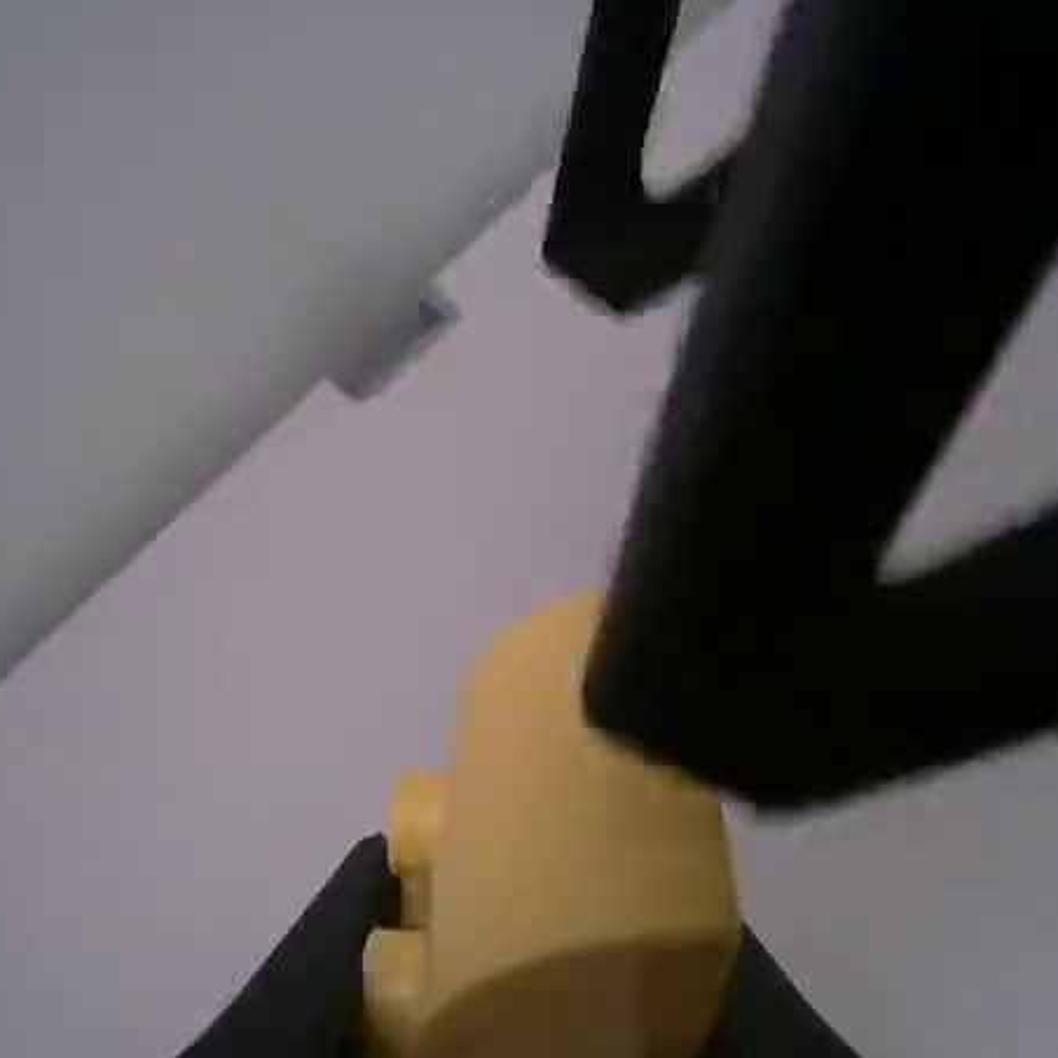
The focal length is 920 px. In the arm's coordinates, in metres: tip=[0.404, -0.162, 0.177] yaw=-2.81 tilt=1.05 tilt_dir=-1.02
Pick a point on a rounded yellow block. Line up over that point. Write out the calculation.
Rounded yellow block: at (586, 878)
Where the gripper would land: (518, 881)
Error right in the picture ≈ 0.018 m
Error up in the picture ≈ -0.008 m
Picture right, in the arm's axes = (cos(yaw), sin(yaw)) = (cos(-2.81), sin(-2.81)) = (-0.946, -0.326)
Picture up, in the arm's axes = (-sin(yaw), cos(yaw)) = (0.326, -0.946)
Move = error right × picture right + error up × picture up = 0.018 × (-0.946, -0.326) + (-0.008) × (0.326, -0.946) = (-0.020, 0.002) m
Target = tip + move = (0.404, -0.162) + (-0.020, 0.002) = (0.384, -0.160) m
Length of the move = √((-0.020)² + 0.002²) = 0.02010 m
Lined up to begin with (within 0.02 m)? 0.02010 ≥ 0.02, so no
